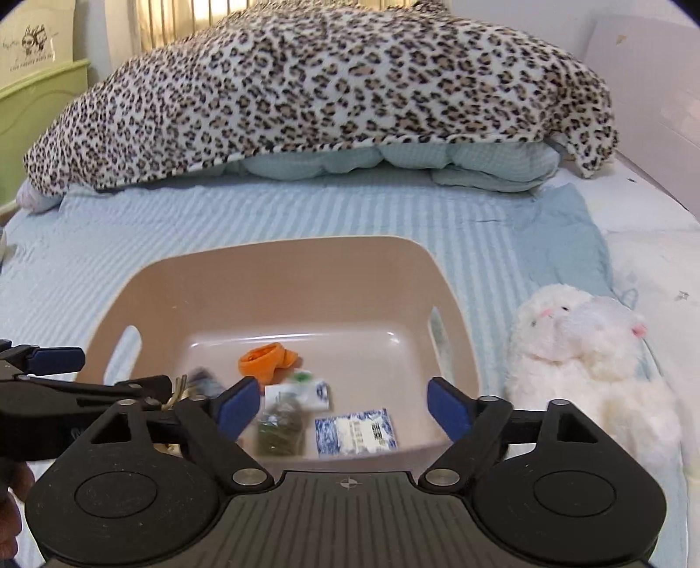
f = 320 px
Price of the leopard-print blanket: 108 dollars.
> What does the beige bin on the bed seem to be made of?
It seems to be made of smooth, molded plastic.
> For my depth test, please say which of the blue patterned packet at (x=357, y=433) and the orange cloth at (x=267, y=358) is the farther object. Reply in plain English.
Between the blue patterned packet at (x=357, y=433) and the orange cloth at (x=267, y=358), the one lying at greater depth is the orange cloth.
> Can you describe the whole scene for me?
A beige bin holding a few small items, including something orange and a blue-and-white packet, sits on a bed with light blue striped bedding. A leopard-print blanket is spread across the far end, and a fluffy white plush toy lies to the right. Black gripper jaws with blue pads reach in from the bottom of the view.
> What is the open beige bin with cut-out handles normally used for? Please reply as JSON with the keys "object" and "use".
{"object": "beige bin", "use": "storing and carrying small household items"}
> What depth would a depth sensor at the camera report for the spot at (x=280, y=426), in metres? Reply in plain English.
From where the picture was taken, the spot at (x=280, y=426) is about 0.271 meters away.
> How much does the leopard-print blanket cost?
108 dollars
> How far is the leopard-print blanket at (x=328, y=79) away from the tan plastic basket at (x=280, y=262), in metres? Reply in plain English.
In the real scene, the leopard-print blanket at (x=328, y=79) and the tan plastic basket at (x=280, y=262) are separated by 0.390 meters, point to point.
